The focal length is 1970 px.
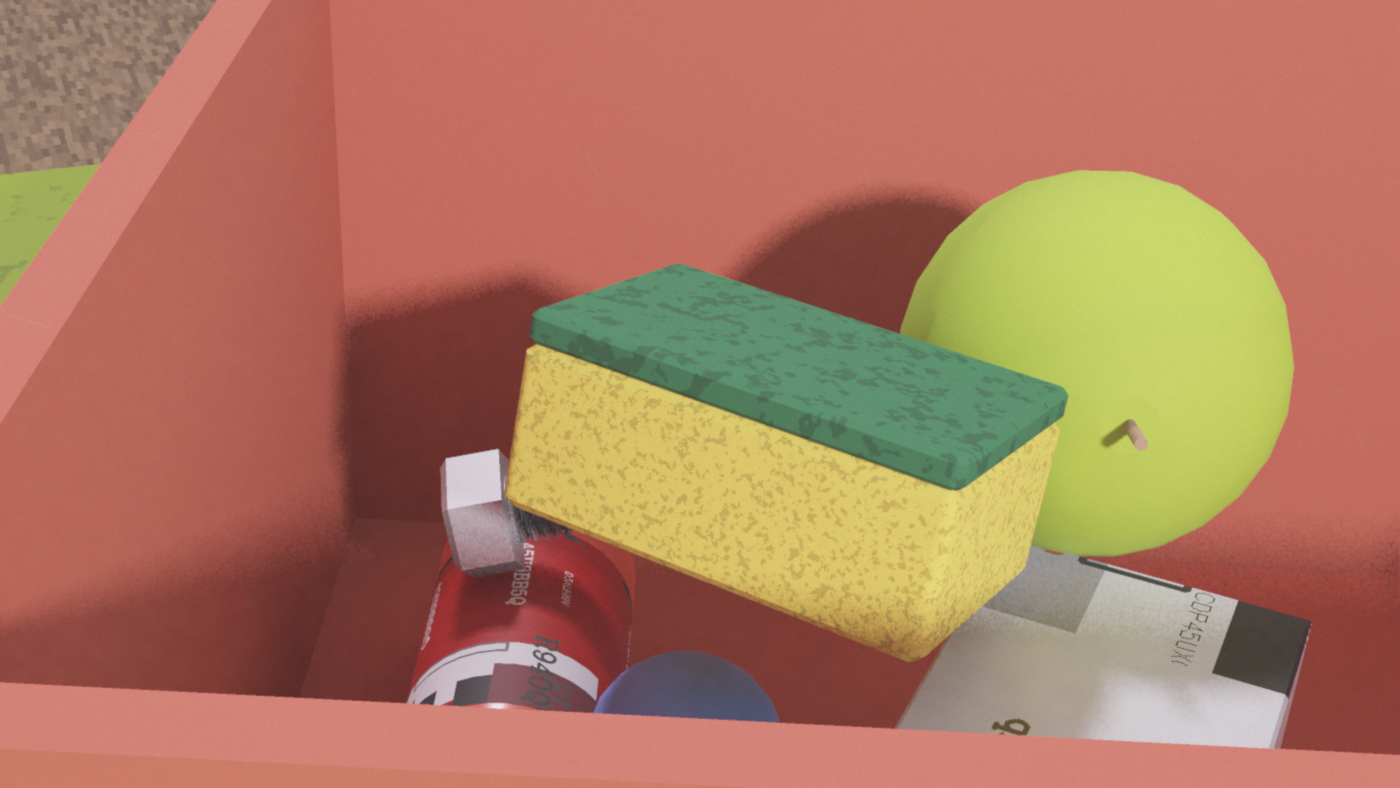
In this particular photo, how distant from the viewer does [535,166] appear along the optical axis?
48.5 centimetres

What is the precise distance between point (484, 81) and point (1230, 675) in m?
0.224

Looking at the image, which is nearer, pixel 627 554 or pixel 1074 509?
pixel 1074 509

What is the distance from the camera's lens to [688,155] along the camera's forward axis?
482 mm

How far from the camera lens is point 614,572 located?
0.459 meters

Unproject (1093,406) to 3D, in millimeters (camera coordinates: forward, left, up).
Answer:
(369, -73, -2)

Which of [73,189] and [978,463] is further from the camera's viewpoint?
[73,189]

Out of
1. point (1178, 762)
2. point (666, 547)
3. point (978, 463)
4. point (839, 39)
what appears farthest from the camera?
point (839, 39)

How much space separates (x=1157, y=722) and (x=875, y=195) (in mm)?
175

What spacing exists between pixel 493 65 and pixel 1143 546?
193 mm

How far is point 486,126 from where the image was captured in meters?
0.480

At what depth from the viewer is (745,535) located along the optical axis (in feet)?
1.122

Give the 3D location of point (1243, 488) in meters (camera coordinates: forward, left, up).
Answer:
(0.392, -0.108, -0.019)

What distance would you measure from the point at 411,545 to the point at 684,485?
0.654 ft

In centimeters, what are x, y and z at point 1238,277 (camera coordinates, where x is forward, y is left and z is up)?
(37.6, -10.2, 2.2)

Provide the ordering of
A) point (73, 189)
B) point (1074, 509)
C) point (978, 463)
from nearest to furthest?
1. point (978, 463)
2. point (1074, 509)
3. point (73, 189)

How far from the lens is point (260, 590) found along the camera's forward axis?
1.388ft

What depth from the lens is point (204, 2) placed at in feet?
9.637

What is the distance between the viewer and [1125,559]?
0.539 m

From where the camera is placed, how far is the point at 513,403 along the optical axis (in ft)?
1.703

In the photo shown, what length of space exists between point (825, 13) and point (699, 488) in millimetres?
162

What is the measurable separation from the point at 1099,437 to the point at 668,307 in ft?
0.277

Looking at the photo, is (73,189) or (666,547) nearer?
(666,547)
